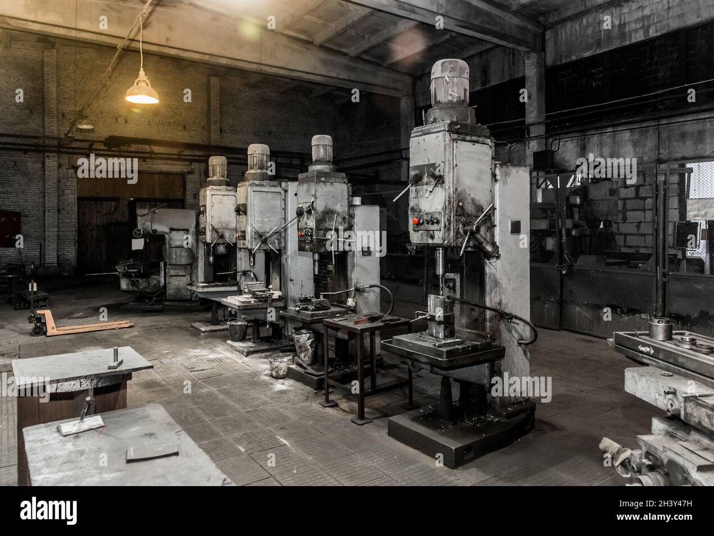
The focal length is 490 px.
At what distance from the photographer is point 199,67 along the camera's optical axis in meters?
13.3

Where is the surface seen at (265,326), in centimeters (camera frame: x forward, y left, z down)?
(749, 140, 90)

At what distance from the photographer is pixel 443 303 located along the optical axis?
10.7 feet

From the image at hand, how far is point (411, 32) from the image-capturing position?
10010 mm

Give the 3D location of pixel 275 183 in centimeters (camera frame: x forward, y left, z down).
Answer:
(621, 103, -107)

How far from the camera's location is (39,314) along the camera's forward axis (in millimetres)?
7133

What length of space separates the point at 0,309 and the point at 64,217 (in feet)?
12.7

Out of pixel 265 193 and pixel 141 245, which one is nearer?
pixel 265 193

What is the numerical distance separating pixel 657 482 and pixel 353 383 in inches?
108

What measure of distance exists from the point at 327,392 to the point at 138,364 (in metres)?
1.90

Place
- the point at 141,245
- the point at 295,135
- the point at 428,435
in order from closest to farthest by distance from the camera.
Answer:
the point at 428,435 < the point at 141,245 < the point at 295,135

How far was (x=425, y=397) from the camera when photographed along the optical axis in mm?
4528

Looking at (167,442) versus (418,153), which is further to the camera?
(418,153)

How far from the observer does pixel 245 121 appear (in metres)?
14.3

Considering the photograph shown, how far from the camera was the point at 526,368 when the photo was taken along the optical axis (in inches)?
144

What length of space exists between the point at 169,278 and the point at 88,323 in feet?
5.73

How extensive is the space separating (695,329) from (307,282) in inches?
182

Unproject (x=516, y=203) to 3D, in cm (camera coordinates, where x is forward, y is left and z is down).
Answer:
(361, -118, -48)

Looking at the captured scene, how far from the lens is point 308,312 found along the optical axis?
4.71 m

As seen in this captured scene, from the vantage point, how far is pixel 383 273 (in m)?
11.0

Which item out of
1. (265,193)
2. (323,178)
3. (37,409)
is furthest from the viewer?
(265,193)

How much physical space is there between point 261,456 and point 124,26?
8.23m
